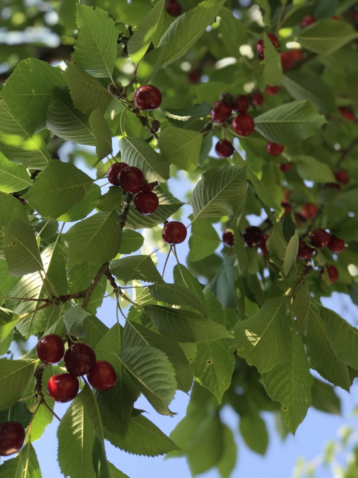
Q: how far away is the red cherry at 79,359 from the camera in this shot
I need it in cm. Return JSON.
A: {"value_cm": 46.3}
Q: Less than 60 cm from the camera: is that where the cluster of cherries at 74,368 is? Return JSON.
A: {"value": true}
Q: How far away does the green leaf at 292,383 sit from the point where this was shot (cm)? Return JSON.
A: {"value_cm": 55.9}
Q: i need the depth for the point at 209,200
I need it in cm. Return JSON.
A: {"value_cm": 56.9}
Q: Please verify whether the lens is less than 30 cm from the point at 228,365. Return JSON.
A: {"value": false}
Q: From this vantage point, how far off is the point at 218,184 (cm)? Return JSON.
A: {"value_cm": 56.3}
